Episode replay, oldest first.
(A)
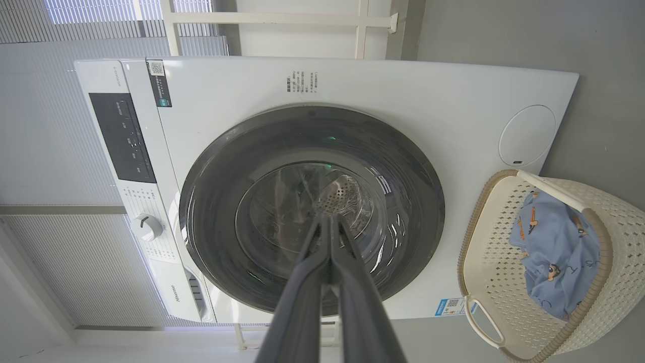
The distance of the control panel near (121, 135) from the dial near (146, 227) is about 0.167 m.
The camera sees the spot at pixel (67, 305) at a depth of 1.583 m.
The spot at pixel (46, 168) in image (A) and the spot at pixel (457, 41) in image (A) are 1.890 m apart.
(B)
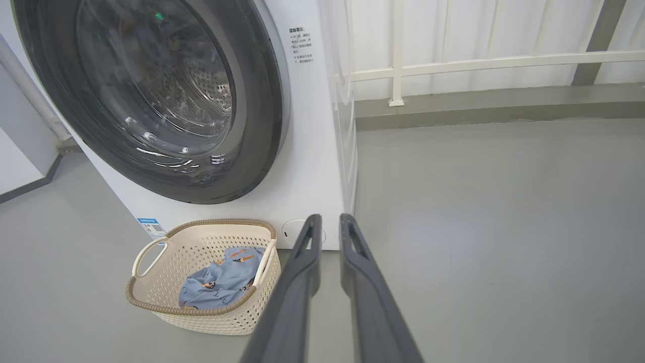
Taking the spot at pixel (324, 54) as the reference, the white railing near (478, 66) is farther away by 0.702 m.
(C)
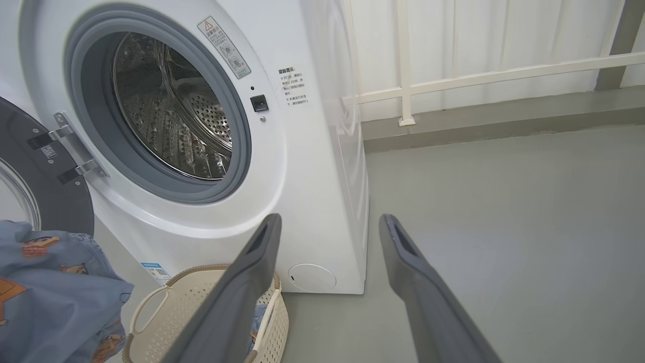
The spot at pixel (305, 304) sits 0.558 m from the camera.
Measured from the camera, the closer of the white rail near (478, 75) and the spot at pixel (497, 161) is the spot at pixel (497, 161).
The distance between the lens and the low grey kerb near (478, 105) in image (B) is 1.039 m.
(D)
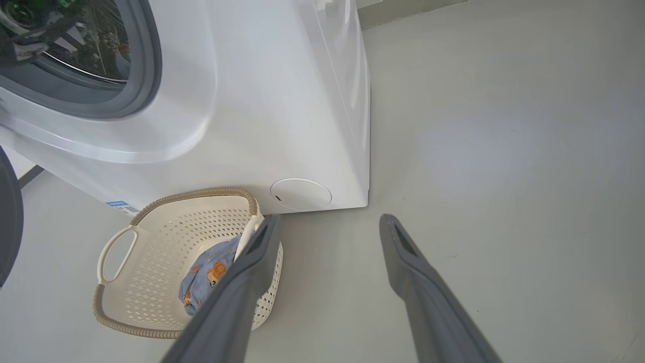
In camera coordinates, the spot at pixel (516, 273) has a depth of 0.316 m.
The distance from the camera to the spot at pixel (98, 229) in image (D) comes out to 0.687 m.
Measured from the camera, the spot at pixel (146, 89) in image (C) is 0.505 m away.
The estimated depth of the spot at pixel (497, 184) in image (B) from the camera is 0.727 m.
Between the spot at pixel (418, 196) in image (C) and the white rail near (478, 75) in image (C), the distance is 0.619 m.
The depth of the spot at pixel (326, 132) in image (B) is 0.411 m.
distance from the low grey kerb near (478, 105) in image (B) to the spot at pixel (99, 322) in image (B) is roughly 1.415 m
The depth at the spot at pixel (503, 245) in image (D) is 0.340 m.
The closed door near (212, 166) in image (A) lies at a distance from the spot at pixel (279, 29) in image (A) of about 0.963 m.
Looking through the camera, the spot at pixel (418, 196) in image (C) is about 0.792 m away.
